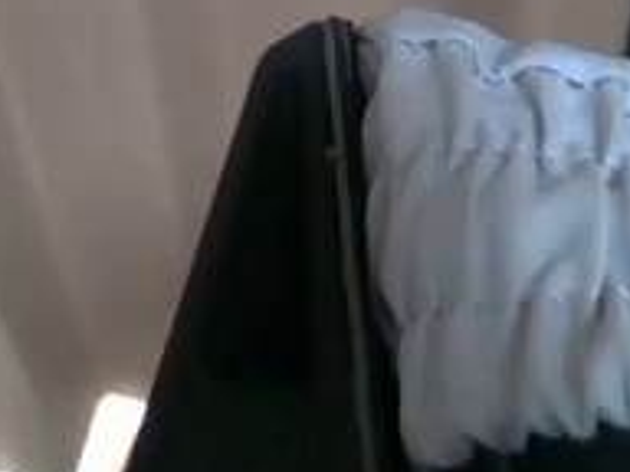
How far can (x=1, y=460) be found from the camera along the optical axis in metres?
1.159

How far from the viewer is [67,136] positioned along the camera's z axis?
3.042ft

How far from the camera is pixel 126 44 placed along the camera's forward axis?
87.0 cm

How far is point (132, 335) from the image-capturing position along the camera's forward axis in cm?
115.0

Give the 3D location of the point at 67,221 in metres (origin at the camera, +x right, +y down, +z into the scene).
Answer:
(-0.229, -0.015, 0.997)

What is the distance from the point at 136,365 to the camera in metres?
1.193

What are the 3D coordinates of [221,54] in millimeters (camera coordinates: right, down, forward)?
(-84, -163, 950)

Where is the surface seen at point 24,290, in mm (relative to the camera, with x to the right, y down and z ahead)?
(-271, 48, 1014)

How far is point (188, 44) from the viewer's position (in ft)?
3.003

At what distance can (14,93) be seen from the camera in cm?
87.9

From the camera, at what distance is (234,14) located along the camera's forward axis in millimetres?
937

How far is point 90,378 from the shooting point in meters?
1.159
